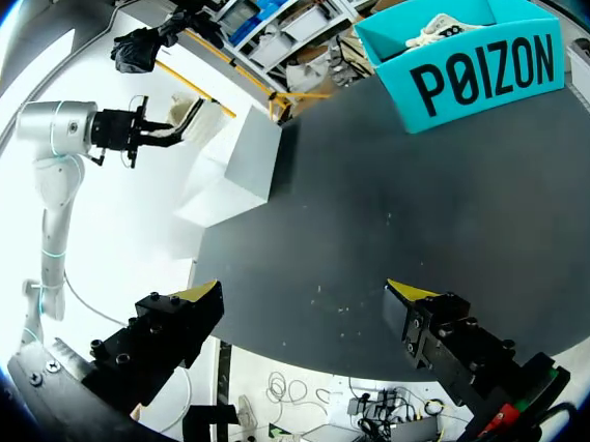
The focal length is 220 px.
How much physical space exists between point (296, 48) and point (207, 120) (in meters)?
2.066

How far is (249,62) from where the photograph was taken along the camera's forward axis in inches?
72.30

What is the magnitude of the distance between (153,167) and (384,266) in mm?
1743

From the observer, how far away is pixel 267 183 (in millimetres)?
589

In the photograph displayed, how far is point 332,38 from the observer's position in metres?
1.712

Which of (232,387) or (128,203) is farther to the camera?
(232,387)

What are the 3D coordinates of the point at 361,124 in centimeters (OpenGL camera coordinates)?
(14.9, 21.6, -44.2)

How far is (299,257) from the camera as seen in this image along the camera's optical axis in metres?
0.424

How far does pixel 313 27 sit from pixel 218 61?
1.013 meters

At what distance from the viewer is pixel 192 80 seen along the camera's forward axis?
161.1 centimetres

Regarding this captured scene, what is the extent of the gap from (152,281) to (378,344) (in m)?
1.595

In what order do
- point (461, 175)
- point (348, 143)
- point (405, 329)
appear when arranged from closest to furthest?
point (405, 329) → point (461, 175) → point (348, 143)

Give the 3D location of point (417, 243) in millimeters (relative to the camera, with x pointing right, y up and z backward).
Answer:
(172, -34, -274)

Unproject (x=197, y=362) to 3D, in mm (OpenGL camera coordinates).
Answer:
(-811, -1186, -1405)

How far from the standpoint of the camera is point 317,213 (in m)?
0.433

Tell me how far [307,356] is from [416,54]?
0.494 metres

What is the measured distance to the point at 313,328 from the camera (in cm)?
33.6

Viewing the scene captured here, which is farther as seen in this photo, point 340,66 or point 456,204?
point 340,66

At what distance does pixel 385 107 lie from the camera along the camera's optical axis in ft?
1.343

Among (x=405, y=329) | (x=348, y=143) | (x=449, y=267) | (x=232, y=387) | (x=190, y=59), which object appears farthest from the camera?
(x=190, y=59)

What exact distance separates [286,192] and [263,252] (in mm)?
157

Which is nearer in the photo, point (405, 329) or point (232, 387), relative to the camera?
point (405, 329)

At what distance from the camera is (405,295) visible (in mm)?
83
